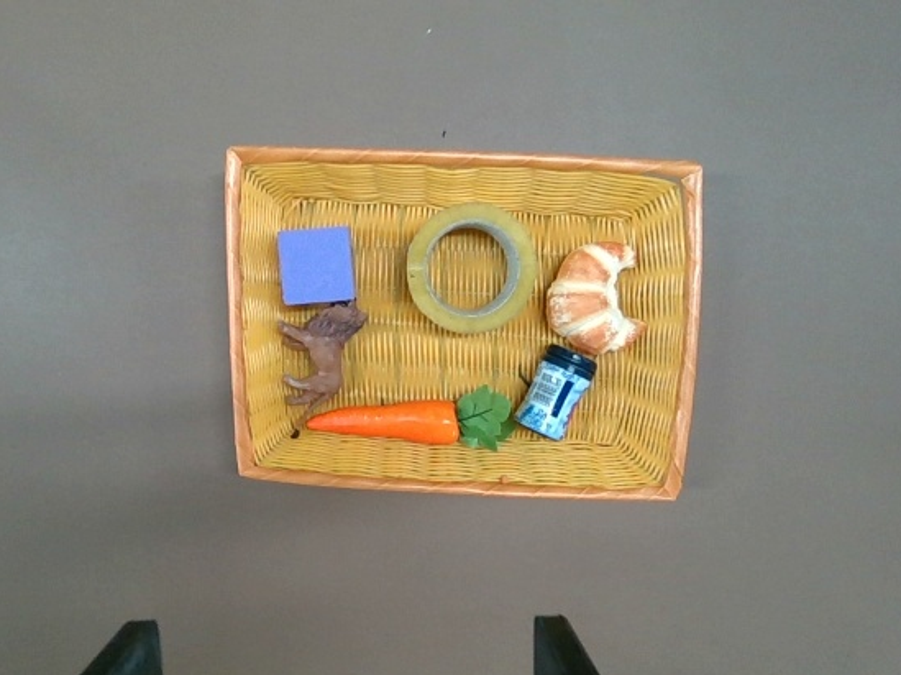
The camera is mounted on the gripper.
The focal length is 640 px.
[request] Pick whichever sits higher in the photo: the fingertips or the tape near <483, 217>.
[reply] In the photo, the tape near <483, 217> appears higher than the fingertips.
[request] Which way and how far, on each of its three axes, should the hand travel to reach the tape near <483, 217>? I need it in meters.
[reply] For the jaws to reach the tape near <483, 217>, they need to travel 0.092 m to the right, 0.167 m up and 0.393 m forward.
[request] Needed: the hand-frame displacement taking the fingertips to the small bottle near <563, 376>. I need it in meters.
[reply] To touch the small bottle near <563, 376>, the robot must shift its gripper 0.167 m to the right, 0.031 m up and 0.401 m forward.
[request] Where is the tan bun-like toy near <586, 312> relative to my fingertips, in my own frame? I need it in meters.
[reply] The arm brings its fingertips to the tan bun-like toy near <586, 312> by translating the gripper 0.183 m to the right, 0.087 m up and 0.394 m forward.
